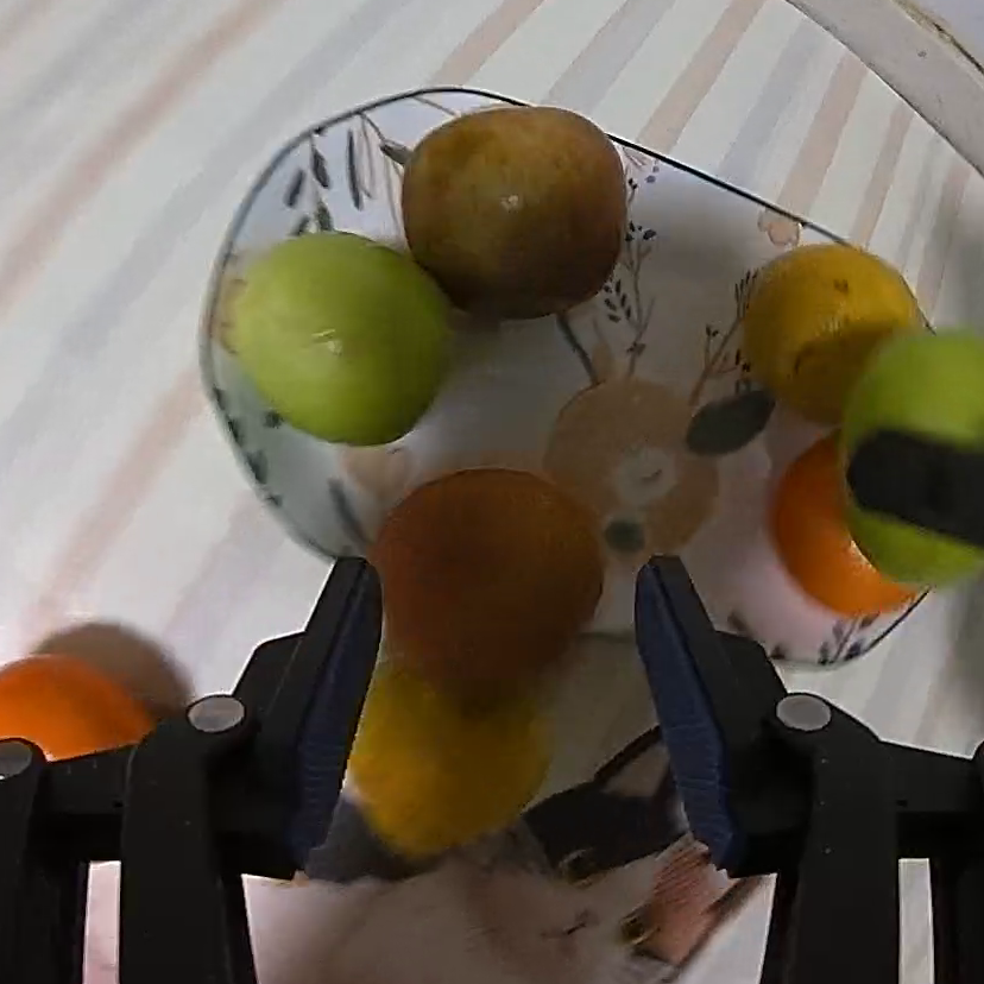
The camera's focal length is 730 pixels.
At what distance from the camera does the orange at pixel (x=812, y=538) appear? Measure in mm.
212 millimetres

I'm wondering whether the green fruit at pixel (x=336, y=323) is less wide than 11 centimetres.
yes

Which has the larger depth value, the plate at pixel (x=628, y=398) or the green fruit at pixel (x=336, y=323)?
the plate

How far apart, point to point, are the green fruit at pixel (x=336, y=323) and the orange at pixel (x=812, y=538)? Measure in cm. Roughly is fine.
16 centimetres

